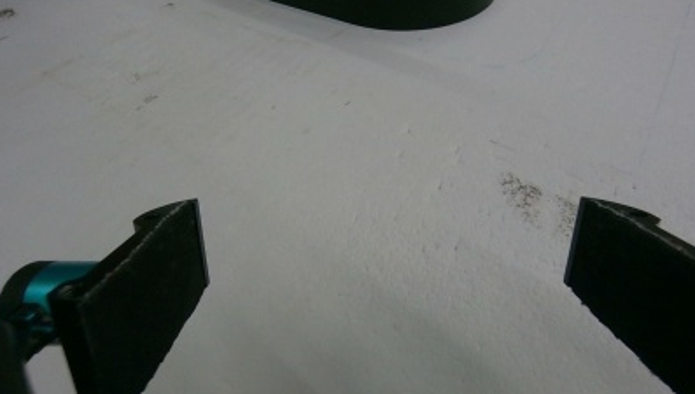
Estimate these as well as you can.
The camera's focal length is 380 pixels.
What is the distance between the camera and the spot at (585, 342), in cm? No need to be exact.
13

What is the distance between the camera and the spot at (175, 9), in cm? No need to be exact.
32

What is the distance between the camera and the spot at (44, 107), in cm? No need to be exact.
24

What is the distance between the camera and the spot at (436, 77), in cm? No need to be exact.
24

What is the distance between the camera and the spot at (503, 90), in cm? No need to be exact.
22

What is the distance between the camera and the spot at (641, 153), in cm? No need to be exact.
19

